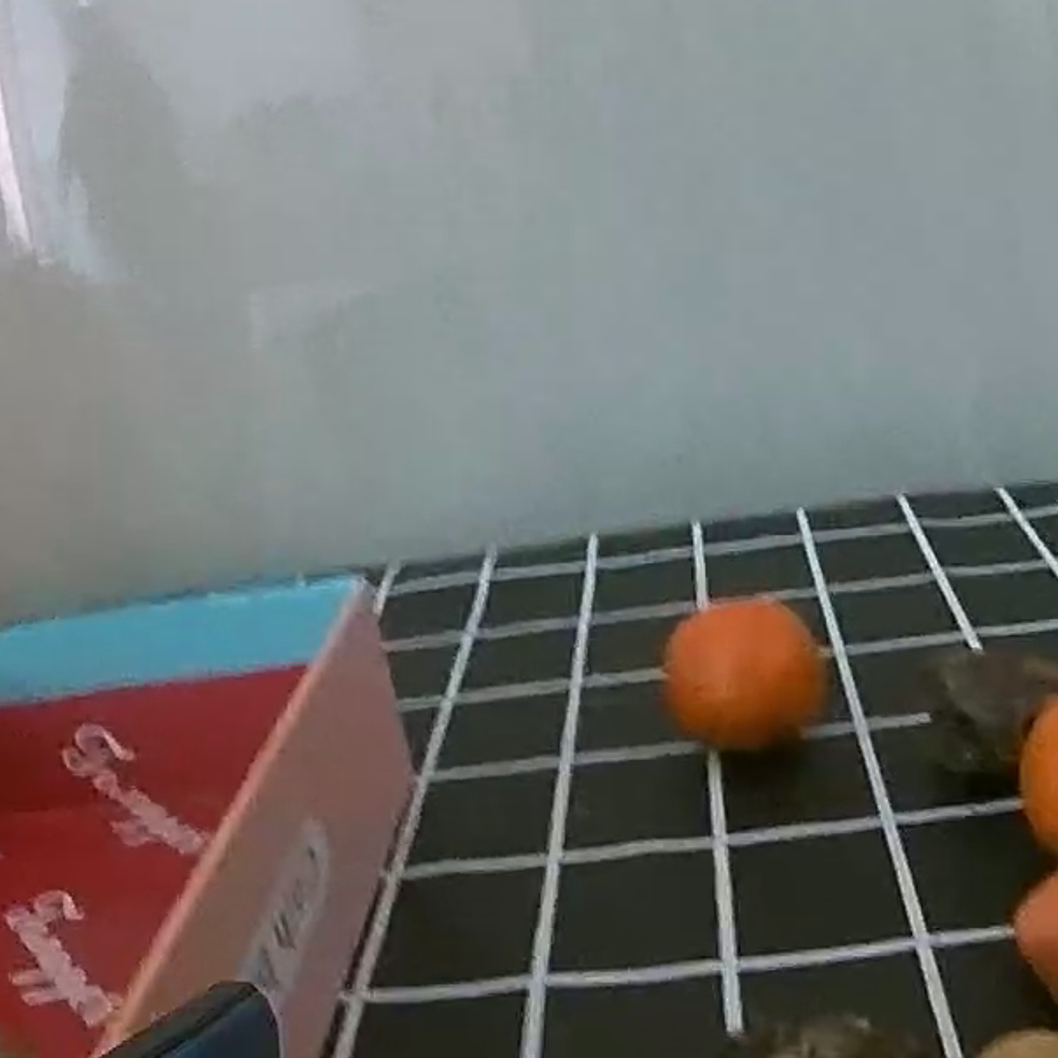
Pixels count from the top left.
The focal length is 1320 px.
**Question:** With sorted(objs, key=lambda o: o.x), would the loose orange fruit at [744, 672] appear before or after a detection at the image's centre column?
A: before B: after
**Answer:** B

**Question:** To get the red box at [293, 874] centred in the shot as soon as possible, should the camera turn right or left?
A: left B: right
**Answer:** A

